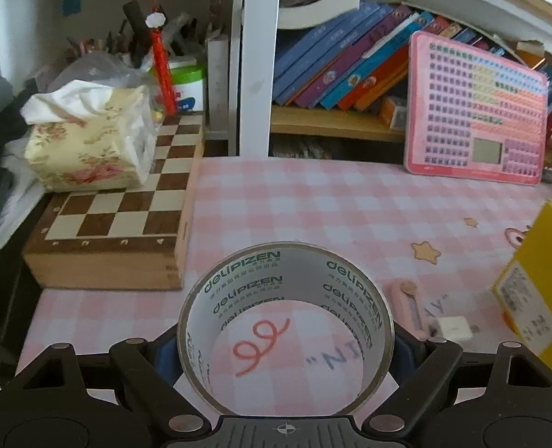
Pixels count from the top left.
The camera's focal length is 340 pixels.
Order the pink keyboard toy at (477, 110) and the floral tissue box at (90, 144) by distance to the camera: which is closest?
the floral tissue box
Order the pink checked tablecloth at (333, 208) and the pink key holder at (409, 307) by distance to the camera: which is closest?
the pink key holder
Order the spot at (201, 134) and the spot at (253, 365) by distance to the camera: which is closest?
the spot at (253, 365)
